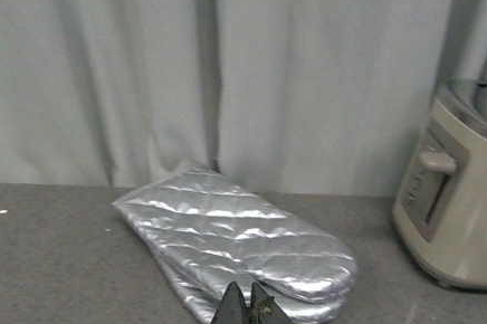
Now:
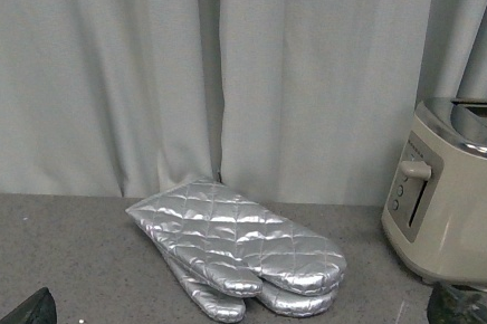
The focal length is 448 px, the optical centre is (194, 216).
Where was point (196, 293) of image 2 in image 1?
[189, 299]
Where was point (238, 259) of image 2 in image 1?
[237, 260]
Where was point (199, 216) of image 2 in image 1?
[193, 210]
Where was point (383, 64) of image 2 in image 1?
[400, 41]
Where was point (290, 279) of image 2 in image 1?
[295, 285]
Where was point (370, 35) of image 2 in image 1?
[386, 7]
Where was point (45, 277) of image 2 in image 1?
[22, 280]
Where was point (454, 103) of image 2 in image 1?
[480, 86]
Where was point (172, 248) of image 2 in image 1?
[163, 248]
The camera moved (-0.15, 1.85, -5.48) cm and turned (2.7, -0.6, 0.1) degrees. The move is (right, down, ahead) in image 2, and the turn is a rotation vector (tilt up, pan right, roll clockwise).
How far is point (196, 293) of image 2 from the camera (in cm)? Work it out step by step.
Match in image 1: (189, 299)
Lens distortion: small
Without the rotation = (189, 299) rotated by (-2.7, 0.6, -0.1) degrees = (194, 321)
Shift in y = 321 - 293 = 28 px
Pixels from centre = 321 - 216 = 105 px
Depth = (focal length * move down - pixels from centre * move ahead) / shift = (448 * 1.85 - 105 * (-5.48)) / 28 = (828.8 - (-575.4)) / 28 = 1404.2 / 28 = 50.1 cm
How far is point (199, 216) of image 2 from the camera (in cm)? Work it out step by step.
Match in image 1: (193, 210)
Lens distortion: small
Without the rotation = (193, 210) rotated by (-2.7, 0.6, -0.1) degrees = (198, 231)
Shift in y = 231 - 216 = 15 px
Pixels from centre = 231 - 216 = 15 px
Depth = (focal length * move down - pixels from centre * move ahead) / shift = (448 * 1.85 - 15 * (-5.48)) / 15 = (828.8 - (-82.2)) / 15 = 911 / 15 = 60.7 cm
